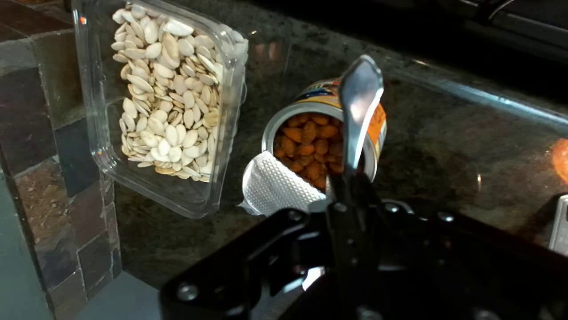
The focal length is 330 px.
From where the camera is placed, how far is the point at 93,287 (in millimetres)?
512

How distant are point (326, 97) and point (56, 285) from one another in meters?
0.444

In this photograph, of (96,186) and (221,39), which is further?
(96,186)

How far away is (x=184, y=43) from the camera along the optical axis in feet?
0.821

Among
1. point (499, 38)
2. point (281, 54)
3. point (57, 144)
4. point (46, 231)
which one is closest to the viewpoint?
point (499, 38)

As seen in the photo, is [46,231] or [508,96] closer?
[508,96]

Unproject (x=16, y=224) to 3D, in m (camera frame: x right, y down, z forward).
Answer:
(-0.281, 0.066, 0.339)

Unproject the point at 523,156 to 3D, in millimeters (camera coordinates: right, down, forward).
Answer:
(175, -4, 240)

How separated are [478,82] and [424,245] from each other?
0.188 m

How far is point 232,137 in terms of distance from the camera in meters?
0.305

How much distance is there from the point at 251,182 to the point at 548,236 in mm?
241

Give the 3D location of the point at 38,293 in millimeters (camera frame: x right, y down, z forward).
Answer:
(-312, 166, 410)

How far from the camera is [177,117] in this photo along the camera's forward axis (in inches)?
11.88

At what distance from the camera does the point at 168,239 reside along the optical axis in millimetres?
466

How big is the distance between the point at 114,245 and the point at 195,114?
1.094 ft

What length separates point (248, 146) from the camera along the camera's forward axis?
331 mm

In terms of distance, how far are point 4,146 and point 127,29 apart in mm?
156

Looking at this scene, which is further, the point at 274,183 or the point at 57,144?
the point at 57,144

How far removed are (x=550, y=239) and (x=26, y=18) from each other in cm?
48.2

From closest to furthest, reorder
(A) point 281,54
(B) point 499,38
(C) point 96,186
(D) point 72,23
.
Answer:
(B) point 499,38, (A) point 281,54, (D) point 72,23, (C) point 96,186

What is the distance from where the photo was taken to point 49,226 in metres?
0.375

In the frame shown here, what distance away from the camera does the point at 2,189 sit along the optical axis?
12.19 inches

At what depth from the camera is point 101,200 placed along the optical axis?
44.3cm
